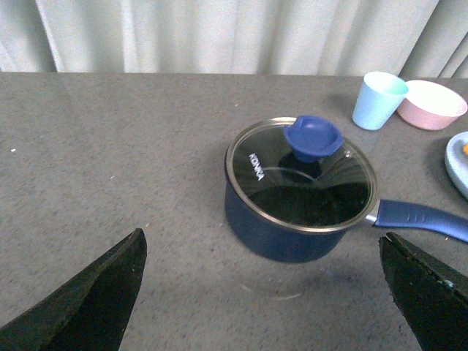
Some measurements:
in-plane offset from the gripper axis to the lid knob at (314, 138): Right: 7.5cm, then down: 4.3cm.
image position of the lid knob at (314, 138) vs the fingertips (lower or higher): Higher.
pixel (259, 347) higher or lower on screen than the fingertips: Lower.
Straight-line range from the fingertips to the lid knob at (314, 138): 22.0cm.
